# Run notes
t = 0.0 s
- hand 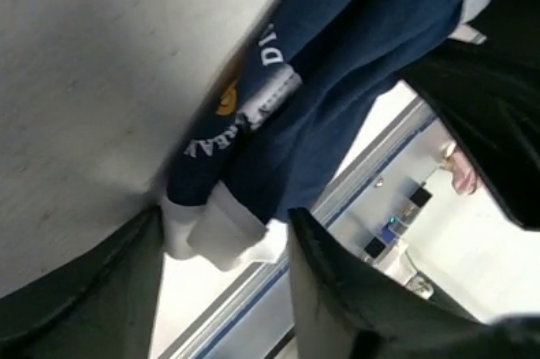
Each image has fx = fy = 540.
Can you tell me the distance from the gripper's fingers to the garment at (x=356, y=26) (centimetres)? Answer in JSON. {"estimate_cm": 6.1}
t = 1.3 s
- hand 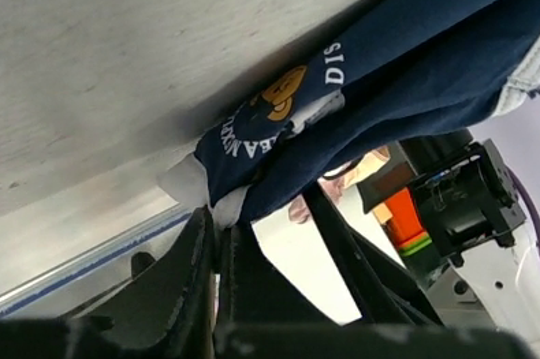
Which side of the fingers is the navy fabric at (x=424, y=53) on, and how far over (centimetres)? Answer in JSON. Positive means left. {"left_cm": -5.4}
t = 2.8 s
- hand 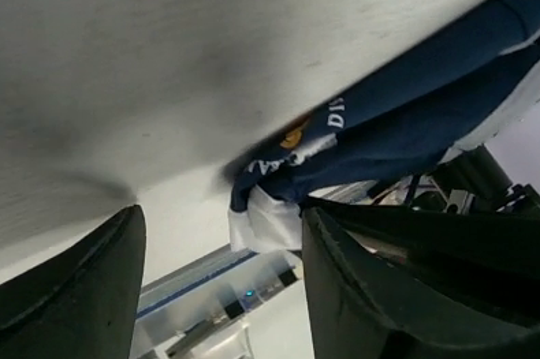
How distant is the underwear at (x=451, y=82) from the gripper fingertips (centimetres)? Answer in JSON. {"estimate_cm": 8.2}
